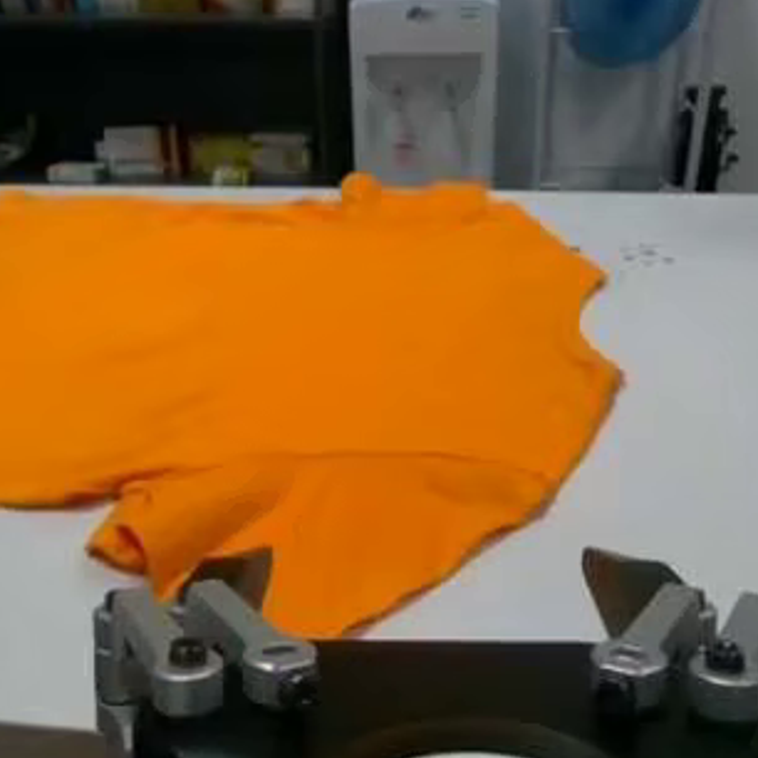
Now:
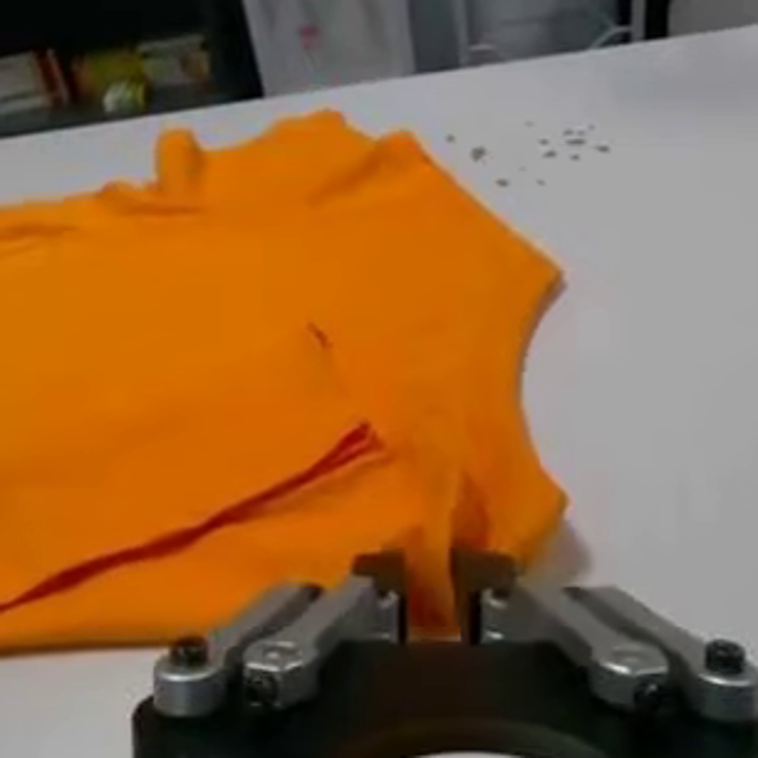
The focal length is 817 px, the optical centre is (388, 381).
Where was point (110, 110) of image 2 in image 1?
[217, 185]
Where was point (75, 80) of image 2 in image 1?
[188, 156]
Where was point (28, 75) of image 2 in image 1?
[149, 145]
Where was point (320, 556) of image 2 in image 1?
[476, 458]
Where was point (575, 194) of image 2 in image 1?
[646, 286]
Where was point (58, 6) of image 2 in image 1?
[187, 92]
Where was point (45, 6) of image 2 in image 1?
[177, 91]
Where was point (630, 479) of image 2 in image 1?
[675, 448]
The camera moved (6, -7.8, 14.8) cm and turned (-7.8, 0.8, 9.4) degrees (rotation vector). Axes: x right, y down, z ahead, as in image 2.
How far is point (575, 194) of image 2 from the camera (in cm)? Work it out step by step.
Match in image 1: (646, 286)
Lens distortion: small
Without the rotation = (646, 286) rotated by (7.8, -0.8, -9.4) degrees = (612, 130)
Parallax in y = 130 - 194 = -64 px
Pixels from centre = 130 - 381 = -251 px
Depth = (focal length * move down - pixels from centre * move ahead) / parallax = (817 * (-7.8) - (-251) * 14.8) / (-64) = (-6372.6 - (-3714.8)) / (-64) = -2657.8 / (-64) = 41.5 cm
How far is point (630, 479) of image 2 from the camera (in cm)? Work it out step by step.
Match in image 1: (675, 448)
Lens distortion: small
Without the rotation = (675, 448) rotated by (7.8, -0.8, -9.4) degrees = (661, 290)
Parallax in y = 290 - 479 = -189 px
Pixels from centre = 290 - 381 = -91 px
Depth = (focal length * move down - pixels from centre * move ahead) / parallax = (817 * (-7.8) - (-91) * 14.8) / (-189) = (-6372.6 - (-1346.8)) / (-189) = -5025.8 / (-189) = 26.6 cm
